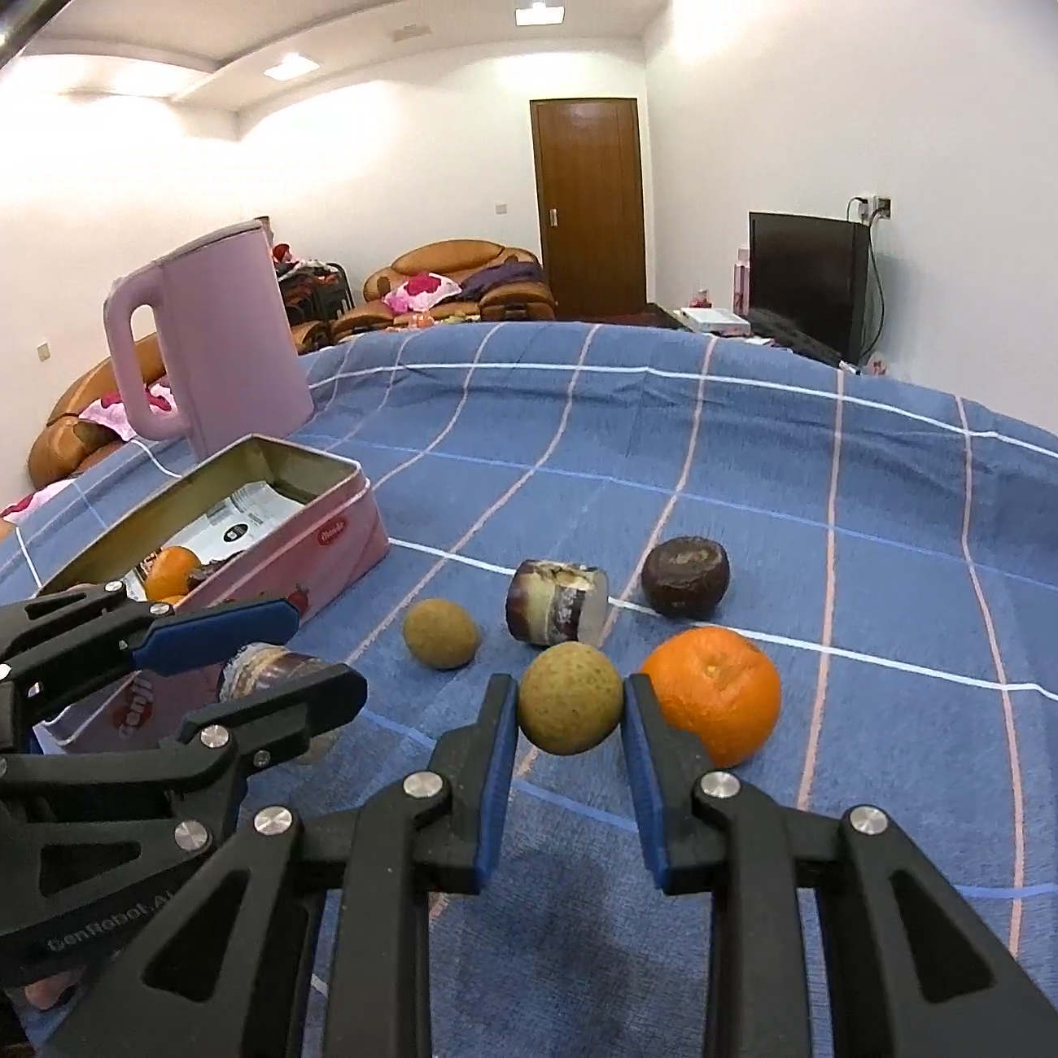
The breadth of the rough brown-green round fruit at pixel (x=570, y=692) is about 1 in.
